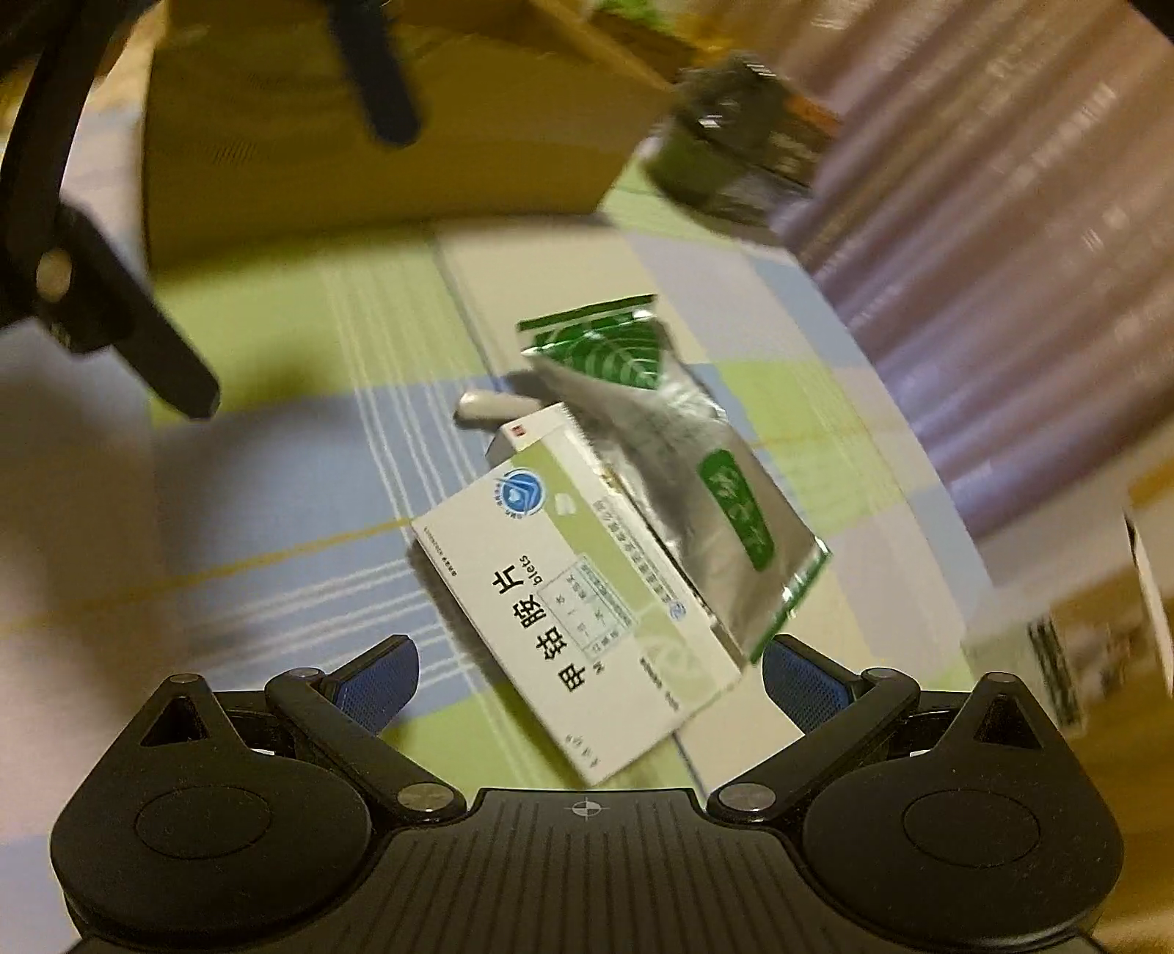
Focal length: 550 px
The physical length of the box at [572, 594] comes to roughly 11 centimetres.
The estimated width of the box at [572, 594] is 7 centimetres.
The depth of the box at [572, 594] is 19 centimetres.
